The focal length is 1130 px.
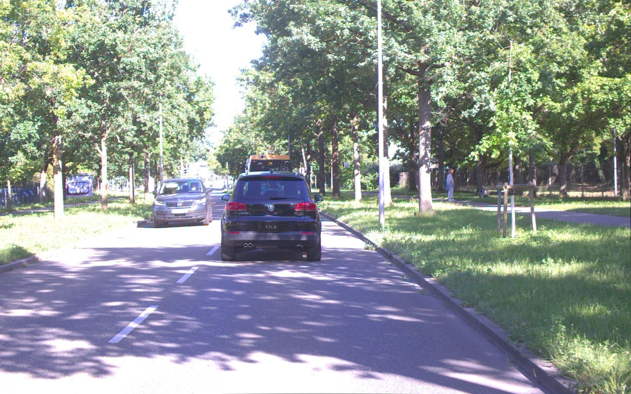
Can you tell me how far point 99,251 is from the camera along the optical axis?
82.5ft

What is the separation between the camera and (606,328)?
963cm

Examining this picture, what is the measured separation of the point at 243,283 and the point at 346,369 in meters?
7.48

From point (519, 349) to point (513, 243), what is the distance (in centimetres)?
1285

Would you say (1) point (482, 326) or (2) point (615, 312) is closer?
(2) point (615, 312)

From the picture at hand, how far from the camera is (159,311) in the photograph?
12.9 meters

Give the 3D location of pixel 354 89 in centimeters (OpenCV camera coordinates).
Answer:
(165, -411, 4503)

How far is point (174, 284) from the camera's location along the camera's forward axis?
16.2 metres

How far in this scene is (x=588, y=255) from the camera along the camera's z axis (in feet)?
59.1

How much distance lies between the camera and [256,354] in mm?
9841

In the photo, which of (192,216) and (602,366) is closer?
(602,366)

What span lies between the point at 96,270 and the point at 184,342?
31.6 feet

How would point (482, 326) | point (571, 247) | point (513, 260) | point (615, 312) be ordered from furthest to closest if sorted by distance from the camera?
point (571, 247), point (513, 260), point (482, 326), point (615, 312)

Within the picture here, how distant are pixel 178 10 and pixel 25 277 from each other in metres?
25.6

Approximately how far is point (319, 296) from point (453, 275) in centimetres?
210

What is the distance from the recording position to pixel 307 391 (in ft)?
26.7

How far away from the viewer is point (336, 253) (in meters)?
22.9

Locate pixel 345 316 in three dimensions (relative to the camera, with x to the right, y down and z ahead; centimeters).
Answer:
(36, 138, 1267)

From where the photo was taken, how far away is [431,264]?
17035 millimetres

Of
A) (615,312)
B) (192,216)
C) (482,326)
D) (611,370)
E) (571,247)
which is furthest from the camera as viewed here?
(192,216)

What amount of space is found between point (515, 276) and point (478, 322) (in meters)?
3.53

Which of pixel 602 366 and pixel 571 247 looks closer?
pixel 602 366

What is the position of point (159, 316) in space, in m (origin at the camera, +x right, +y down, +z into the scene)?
(-1.71, 1.36, 12.51)
